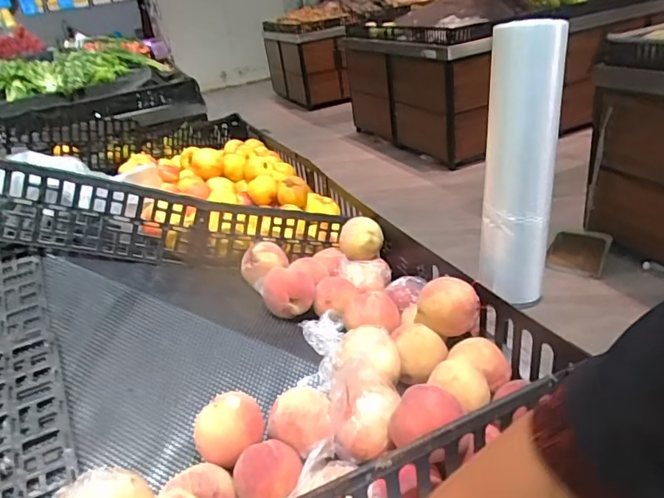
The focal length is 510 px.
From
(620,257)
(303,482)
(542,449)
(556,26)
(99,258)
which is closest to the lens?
(542,449)

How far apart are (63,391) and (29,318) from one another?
0.420 ft

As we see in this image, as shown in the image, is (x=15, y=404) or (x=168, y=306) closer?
(x=15, y=404)

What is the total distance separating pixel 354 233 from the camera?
2.736 ft

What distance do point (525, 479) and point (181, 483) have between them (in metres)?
0.331

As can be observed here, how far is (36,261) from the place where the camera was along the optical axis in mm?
725

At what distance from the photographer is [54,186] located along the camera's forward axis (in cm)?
71.6

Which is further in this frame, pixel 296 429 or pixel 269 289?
pixel 269 289

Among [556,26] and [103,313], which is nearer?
[556,26]

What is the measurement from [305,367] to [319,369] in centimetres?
2.8

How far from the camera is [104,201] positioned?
0.738 metres

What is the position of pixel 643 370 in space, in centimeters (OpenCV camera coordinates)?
(15.4, 6.0, 25.1)

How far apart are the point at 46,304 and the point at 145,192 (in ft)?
0.666

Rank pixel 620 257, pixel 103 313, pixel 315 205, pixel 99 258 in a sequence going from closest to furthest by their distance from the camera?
pixel 103 313, pixel 99 258, pixel 315 205, pixel 620 257

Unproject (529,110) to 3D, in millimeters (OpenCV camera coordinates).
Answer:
(243, -170, 624)

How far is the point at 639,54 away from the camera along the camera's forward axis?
193.8cm

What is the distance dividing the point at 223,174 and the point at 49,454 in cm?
73.9

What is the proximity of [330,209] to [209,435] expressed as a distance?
1.861 feet

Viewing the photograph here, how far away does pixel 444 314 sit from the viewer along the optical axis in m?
0.625

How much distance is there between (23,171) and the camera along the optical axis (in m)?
0.687

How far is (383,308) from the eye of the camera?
0.695m

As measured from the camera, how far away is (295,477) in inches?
19.76

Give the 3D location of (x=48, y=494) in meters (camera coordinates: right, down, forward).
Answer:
(-0.297, 0.257, 0.529)
